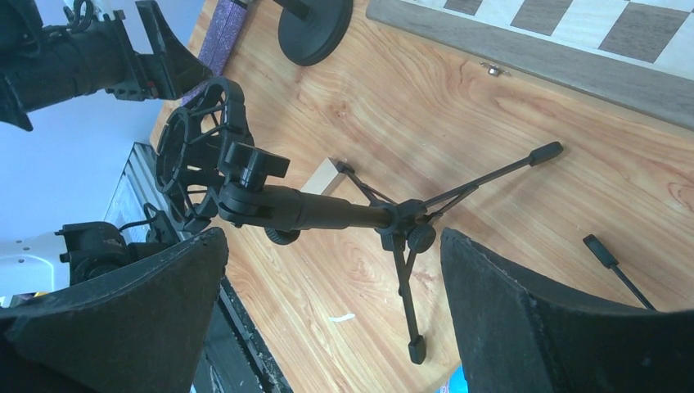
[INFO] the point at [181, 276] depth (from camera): 11 cm
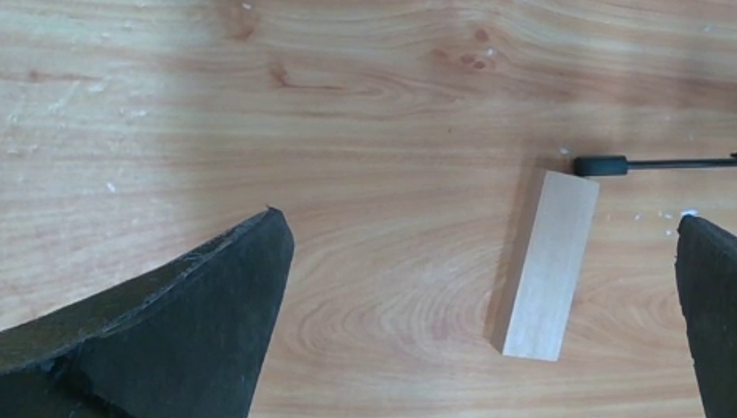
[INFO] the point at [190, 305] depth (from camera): 11 cm
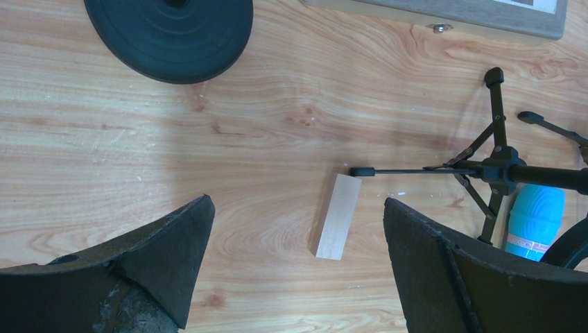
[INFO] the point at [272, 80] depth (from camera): 24 cm
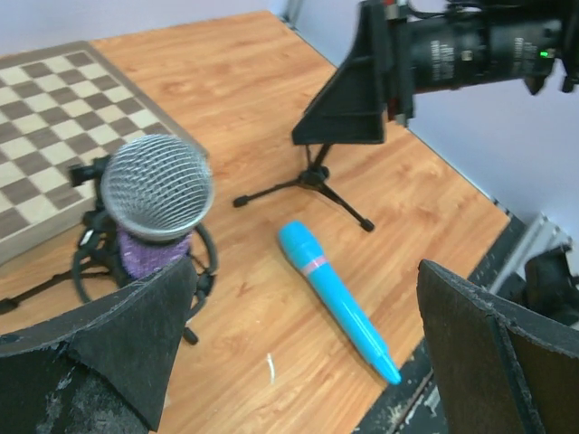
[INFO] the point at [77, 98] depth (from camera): 55 cm
